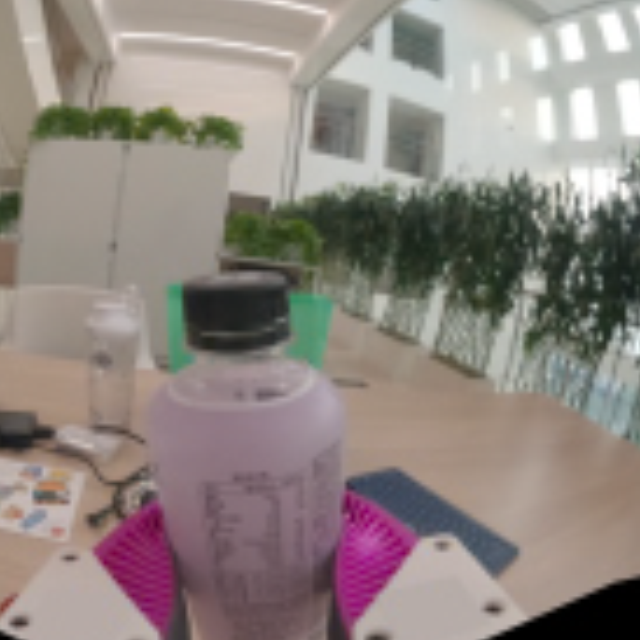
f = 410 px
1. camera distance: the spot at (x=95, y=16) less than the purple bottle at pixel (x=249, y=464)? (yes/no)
no
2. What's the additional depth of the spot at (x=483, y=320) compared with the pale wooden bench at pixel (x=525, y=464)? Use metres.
2.35 m
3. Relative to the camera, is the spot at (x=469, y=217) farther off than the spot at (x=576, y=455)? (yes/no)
yes
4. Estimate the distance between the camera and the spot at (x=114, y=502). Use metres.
0.41 m
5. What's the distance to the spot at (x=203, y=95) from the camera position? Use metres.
6.48 m
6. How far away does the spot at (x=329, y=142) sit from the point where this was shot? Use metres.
6.85 m
